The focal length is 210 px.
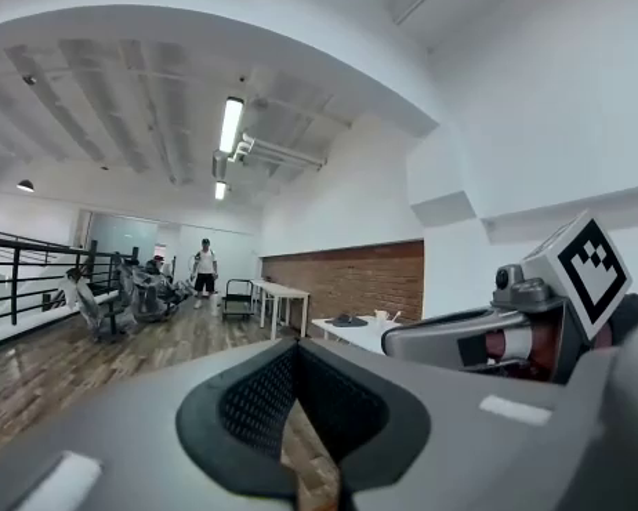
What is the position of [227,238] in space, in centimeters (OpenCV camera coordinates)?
(-246.4, -44.9, 525.0)

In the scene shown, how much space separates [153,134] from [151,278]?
8.787 feet

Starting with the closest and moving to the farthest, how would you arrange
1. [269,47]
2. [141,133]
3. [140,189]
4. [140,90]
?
[269,47]
[140,90]
[141,133]
[140,189]

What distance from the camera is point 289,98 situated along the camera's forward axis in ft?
7.459

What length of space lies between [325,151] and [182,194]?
406.5cm

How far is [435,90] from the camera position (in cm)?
124.4

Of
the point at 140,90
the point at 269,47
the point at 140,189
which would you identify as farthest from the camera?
the point at 140,189

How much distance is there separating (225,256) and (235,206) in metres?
1.405

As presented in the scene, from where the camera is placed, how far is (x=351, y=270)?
2.516m

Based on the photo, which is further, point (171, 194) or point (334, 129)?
point (171, 194)

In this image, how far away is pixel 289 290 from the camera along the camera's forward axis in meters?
3.597

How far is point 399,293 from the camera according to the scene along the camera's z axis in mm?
1872

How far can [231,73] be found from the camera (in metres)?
1.858

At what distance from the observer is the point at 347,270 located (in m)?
2.586

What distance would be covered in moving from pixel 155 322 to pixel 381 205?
368.4 cm

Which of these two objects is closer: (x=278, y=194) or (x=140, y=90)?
(x=140, y=90)

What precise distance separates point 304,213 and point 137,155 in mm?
4561

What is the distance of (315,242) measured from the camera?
121.01 inches

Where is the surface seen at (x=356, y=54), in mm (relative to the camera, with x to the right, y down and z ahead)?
(239, -1084, 848)

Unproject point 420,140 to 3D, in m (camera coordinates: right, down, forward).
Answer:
(0.752, -0.817, 1.323)

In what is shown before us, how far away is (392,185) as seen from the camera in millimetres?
1863

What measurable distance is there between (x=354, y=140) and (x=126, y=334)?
391.4 cm

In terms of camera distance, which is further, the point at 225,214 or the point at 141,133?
the point at 225,214
